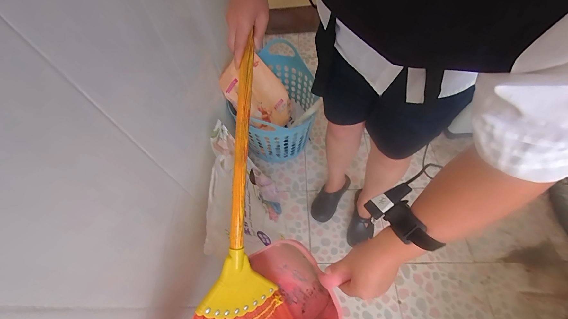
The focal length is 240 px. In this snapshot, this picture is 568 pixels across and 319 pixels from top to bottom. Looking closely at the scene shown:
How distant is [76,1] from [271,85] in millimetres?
741

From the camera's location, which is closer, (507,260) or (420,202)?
(420,202)

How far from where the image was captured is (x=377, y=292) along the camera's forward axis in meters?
0.358

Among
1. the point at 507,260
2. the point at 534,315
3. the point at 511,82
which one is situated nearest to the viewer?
the point at 511,82

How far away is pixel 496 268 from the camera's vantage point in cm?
97.3

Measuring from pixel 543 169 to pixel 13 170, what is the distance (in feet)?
1.939

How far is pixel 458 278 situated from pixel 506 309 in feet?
0.496

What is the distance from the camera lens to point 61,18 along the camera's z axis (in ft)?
1.090

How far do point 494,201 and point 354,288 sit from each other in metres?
0.225

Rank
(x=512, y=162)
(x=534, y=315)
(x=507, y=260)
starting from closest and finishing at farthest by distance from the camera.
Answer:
(x=512, y=162)
(x=534, y=315)
(x=507, y=260)

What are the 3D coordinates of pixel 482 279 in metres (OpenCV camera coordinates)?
(0.785, 0.475, 0.967)

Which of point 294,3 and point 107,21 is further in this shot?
point 294,3

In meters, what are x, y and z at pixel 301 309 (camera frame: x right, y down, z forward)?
(0.041, 0.349, 0.569)

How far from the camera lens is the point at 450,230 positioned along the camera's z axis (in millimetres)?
297

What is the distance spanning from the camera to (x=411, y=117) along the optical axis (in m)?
0.516

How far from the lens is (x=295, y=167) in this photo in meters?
1.177

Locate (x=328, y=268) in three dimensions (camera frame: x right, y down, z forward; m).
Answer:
(0.077, 0.188, 0.421)

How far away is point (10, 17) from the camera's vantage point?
25.7 centimetres

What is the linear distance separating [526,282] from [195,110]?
1357 mm

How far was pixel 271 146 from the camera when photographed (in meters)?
1.018

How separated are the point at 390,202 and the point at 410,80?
0.231 metres

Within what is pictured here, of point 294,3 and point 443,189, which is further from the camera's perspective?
point 294,3

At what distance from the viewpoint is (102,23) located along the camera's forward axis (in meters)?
0.420
